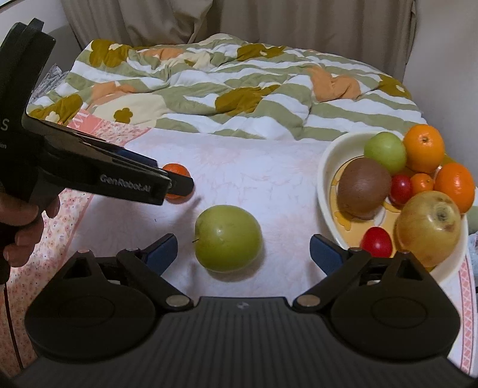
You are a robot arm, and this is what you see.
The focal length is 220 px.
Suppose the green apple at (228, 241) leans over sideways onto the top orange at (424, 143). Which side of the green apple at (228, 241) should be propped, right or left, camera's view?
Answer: right
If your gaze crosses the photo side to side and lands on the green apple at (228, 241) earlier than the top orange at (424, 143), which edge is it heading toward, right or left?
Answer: right
